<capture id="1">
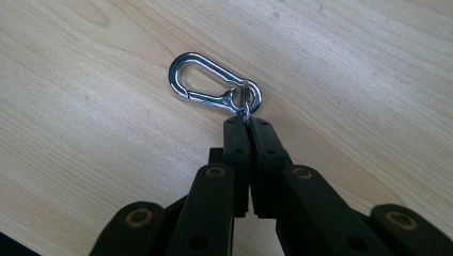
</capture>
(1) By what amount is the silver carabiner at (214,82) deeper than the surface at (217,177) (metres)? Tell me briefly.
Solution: That's about 0.051 metres.
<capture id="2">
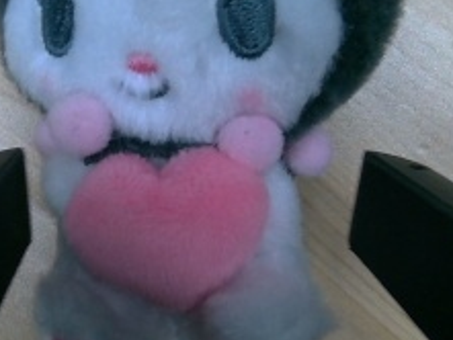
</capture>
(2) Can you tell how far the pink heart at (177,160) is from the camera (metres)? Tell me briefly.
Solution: 0.065 metres or so.
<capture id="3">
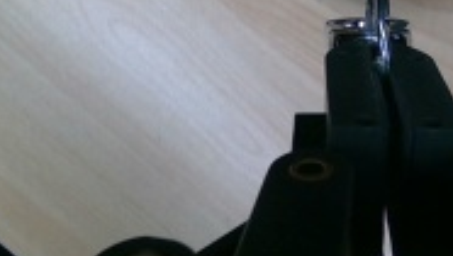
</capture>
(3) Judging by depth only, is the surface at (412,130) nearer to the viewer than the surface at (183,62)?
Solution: Yes.
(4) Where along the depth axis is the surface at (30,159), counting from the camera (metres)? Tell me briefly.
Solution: Looks like 0.314 metres.
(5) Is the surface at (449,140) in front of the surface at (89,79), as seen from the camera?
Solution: Yes.
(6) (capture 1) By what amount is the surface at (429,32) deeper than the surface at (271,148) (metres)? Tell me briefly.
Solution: Something like 0.034 metres.
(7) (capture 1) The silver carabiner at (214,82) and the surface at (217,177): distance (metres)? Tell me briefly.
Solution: I get 0.064 metres.
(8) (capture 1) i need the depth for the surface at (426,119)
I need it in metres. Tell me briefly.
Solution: 0.118 metres, roughly.
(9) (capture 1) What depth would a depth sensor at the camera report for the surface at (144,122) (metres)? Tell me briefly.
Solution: Its depth is about 0.124 metres.
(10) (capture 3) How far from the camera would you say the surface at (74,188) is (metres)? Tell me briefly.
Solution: Somewhere near 0.311 metres.
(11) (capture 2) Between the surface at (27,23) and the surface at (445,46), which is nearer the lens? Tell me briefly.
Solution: The surface at (27,23).
